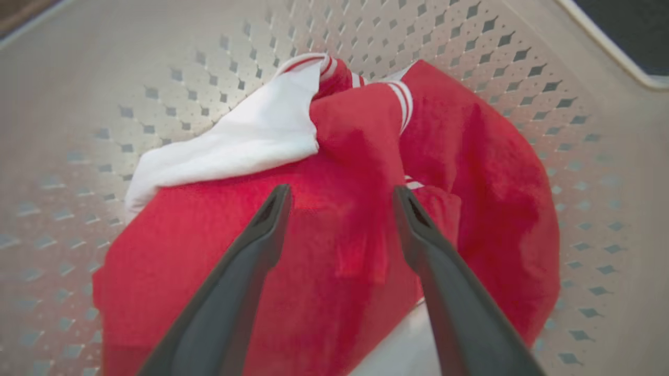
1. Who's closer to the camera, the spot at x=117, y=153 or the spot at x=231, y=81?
The spot at x=117, y=153.
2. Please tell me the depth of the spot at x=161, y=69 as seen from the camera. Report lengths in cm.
9cm.
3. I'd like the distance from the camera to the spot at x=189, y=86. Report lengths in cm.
11cm.
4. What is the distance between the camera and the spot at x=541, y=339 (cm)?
13cm.
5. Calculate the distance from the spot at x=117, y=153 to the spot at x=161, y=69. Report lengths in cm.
4cm.
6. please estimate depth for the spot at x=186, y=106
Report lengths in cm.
11cm.
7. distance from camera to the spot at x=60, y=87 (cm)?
7cm.
